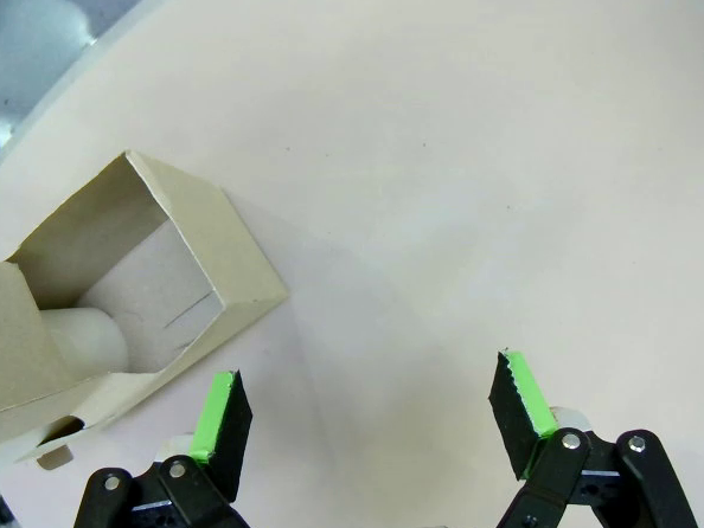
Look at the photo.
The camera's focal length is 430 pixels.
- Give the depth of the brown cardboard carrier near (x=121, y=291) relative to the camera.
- 25.3 cm
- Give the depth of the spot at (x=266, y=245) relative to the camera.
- 24.3 cm
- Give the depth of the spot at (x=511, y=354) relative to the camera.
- 12.8 cm
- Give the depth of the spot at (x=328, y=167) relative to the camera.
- 24.1 cm
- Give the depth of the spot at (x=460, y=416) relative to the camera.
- 22.5 cm
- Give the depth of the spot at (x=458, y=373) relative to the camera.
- 22.7 cm
